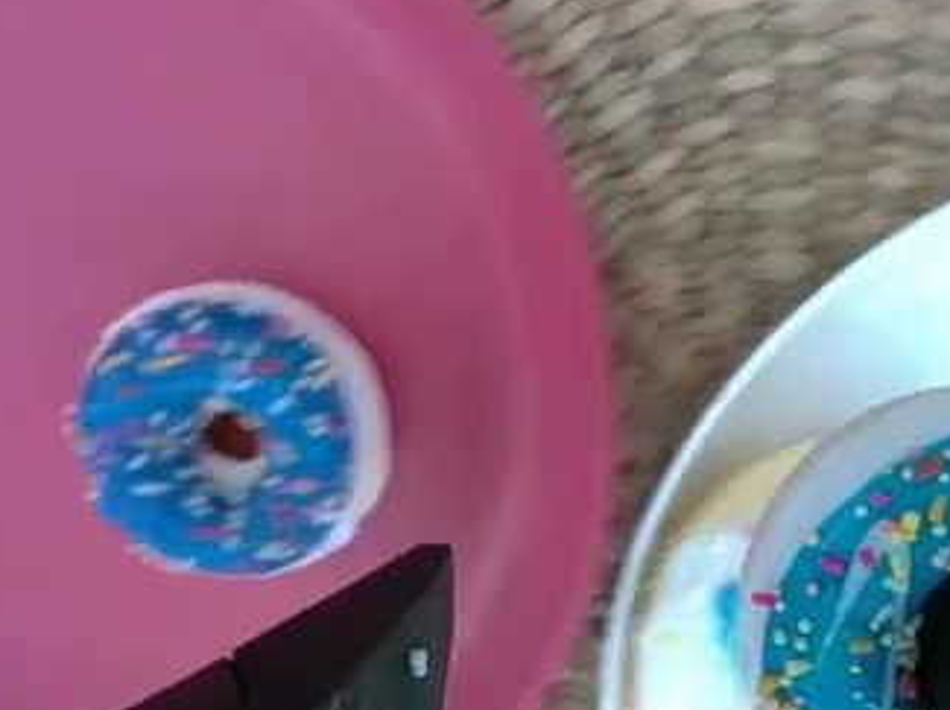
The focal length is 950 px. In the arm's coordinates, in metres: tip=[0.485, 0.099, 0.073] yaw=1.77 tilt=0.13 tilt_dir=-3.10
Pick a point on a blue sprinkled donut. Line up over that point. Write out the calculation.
Blue sprinkled donut: at (860, 606)
Where the gripper would land: (655, 487)
Gap right in the picture ~ 0.017 m
Gap up in the picture ~ 0.003 m
Picture right, in the arm's axes = (cos(yaw), sin(yaw)) = (cos(1.77), sin(1.77)) = (-0.198, 0.980)
Picture up, in the arm's axes = (-sin(yaw), cos(yaw)) = (-0.980, -0.198)
Move = gap right * picture right + gap up * picture up = 0.017 * (-0.198, 0.980) + 0.003 * (-0.980, -0.198) = (-0.006, 0.016) m
New position = tip + move = (0.485, 0.099) + (-0.006, 0.016) = (0.479, 0.115) m
Length of the move = sqrt((-0.006)**2 + 0.016**2) = 0.017 m
Lined up before the move (within 0.02 m)? 0.017 < 0.02, so yes
